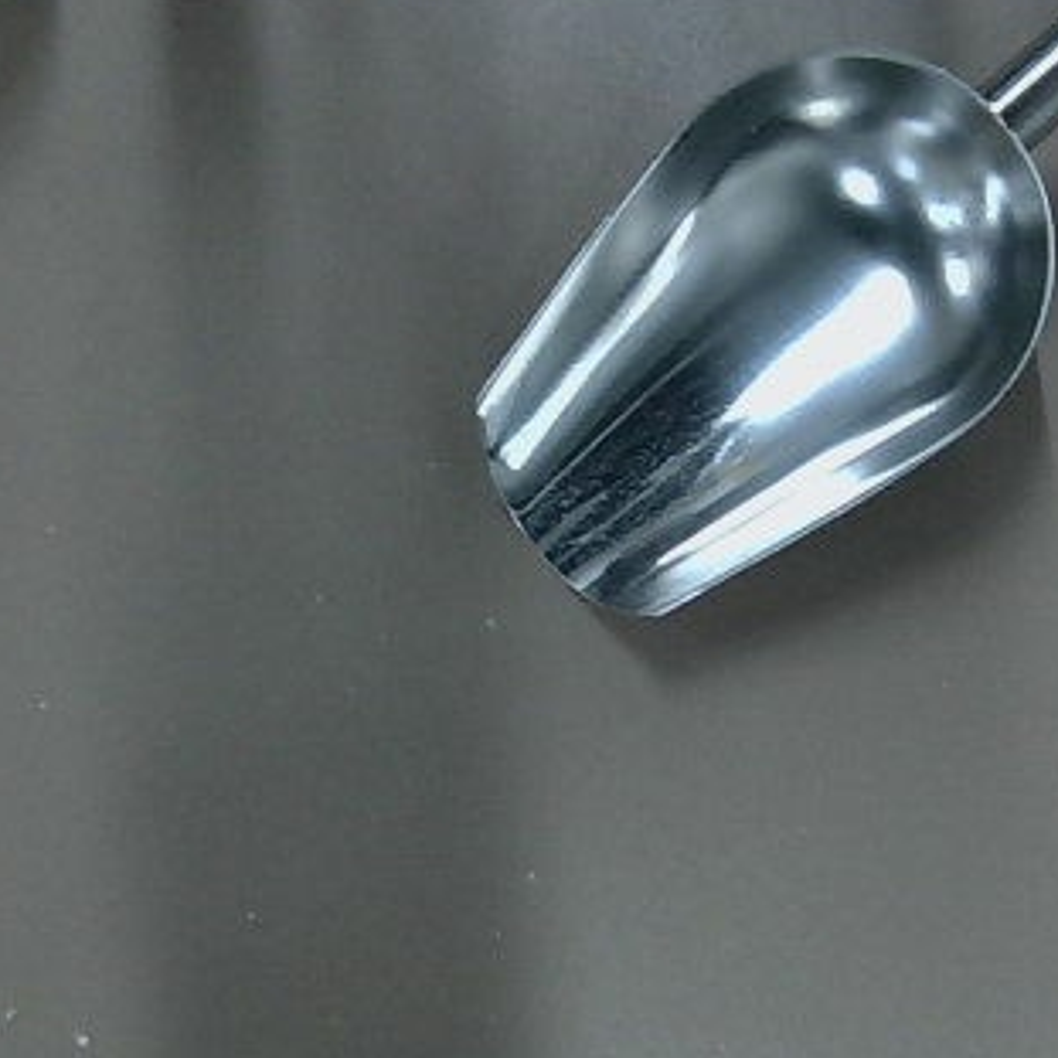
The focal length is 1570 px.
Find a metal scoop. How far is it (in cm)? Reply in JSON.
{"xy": [811, 297], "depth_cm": 36.5}
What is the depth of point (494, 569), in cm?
39.2
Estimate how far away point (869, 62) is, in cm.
35.6
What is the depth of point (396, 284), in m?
0.402
